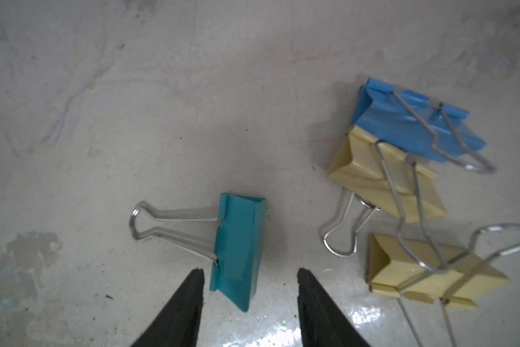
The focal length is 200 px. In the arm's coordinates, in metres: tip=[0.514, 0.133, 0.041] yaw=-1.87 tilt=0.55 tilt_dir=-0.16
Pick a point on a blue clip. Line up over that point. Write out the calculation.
Blue clip: at (381, 114)
Spot straight below the gripper: (252, 279)
Error right in the image: about 0.061 m
Error up in the image: about 0.075 m
Image right, in the arm's axes = (cos(yaw), sin(yaw)) = (cos(-1.87), sin(-1.87)) = (-0.295, -0.956)
Image up, in the arm's axes = (-sin(yaw), cos(yaw)) = (0.956, -0.295)
Move = error right * image right + error up * image up = 0.061 * (-0.295, -0.956) + 0.075 * (0.956, -0.295) = (0.054, -0.080) m
Goal = tip + move = (0.514, 0.133) + (0.054, -0.080) = (0.568, 0.053) m
Distance to move = sqrt(0.054^2 + (-0.080)^2) = 0.097 m
Lined up before the move (within 0.02 m)? 0.097 >= 0.02, so no
